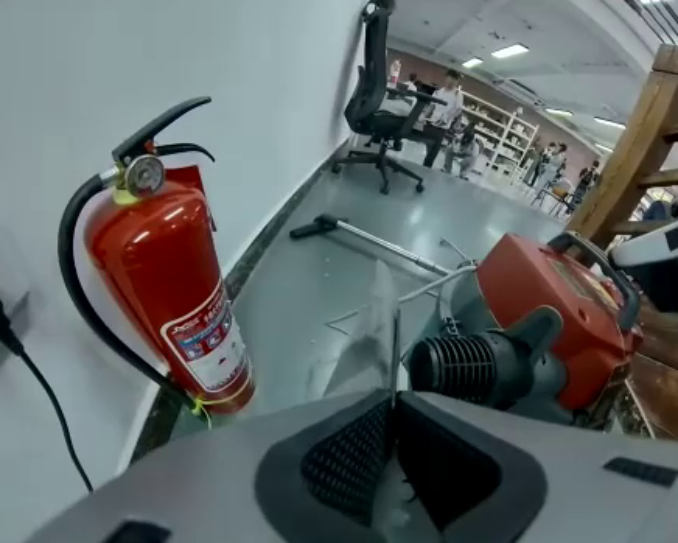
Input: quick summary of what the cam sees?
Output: A gripper in a large workshop-like room with a red fire extinguisher by a white wall, a red and black machine on the right, and an office chair, shelves and people in the background.
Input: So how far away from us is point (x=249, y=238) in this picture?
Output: 0.661 meters
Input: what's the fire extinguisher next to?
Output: The fire extinguisher is next to the white wall.
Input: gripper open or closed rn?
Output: Looks closed or nearly closed.
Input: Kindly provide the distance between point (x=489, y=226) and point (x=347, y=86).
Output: 1.357 meters
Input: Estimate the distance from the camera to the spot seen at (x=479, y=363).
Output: 0.133 meters
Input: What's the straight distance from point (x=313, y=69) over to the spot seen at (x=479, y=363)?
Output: 0.992 meters
